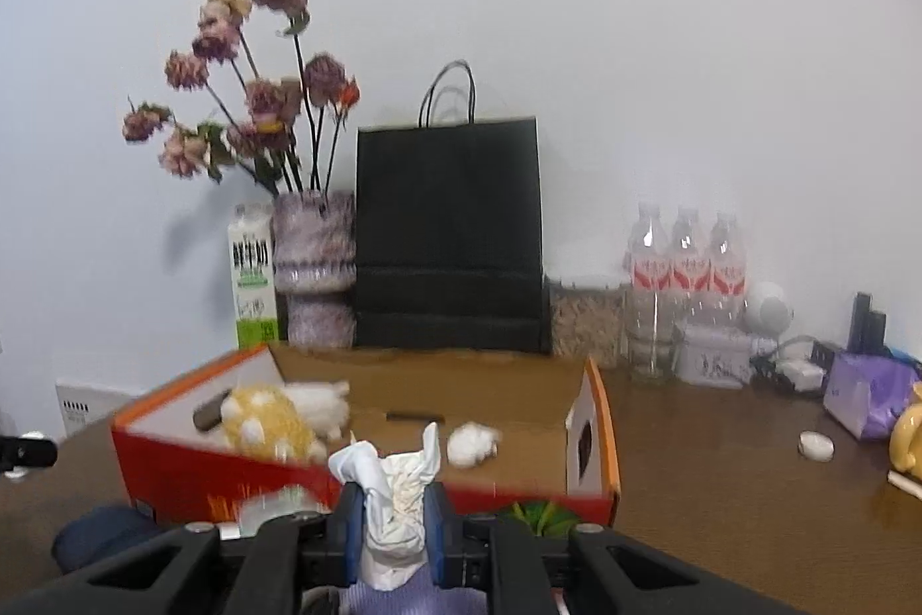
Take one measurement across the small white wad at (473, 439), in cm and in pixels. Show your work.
Actual size ~ 3.9 cm
Edges: (473, 422), (473, 467)
Apparent size = 467 - 422 = 45 px
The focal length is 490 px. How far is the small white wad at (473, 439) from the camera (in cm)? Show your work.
Distance from the camera = focal length * actual size / apparent size = 490 * 3.9 / 45 = 42.5 cm
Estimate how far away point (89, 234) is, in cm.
99.5
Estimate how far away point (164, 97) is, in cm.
82.1
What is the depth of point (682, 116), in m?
0.57
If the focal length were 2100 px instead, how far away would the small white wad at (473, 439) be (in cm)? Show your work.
Distance from the camera = focal length * actual size / apparent size = 2100 * 3.9 / 45 = 182.0 cm
